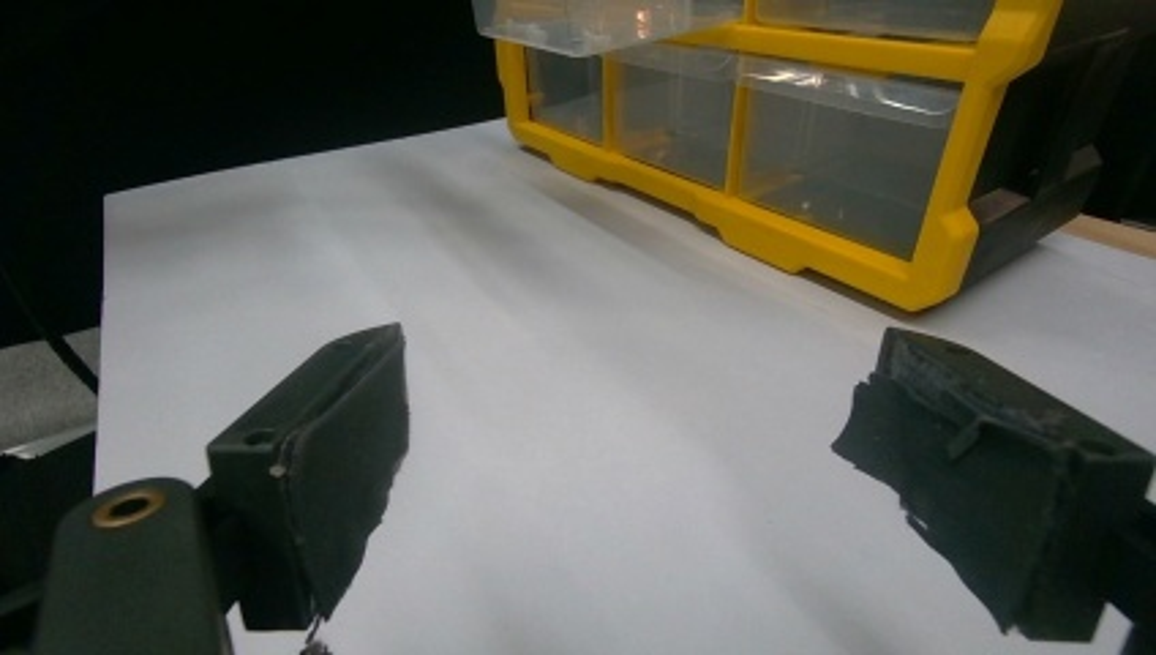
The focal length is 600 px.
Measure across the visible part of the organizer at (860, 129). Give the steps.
Real size ≈ 35.2 cm
Edge pixels: (546, 155), (1094, 155)
Size in the image = 1094 - 546 = 548 px
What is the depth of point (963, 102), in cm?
22.9
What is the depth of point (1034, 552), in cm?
5.9
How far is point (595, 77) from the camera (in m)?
0.429
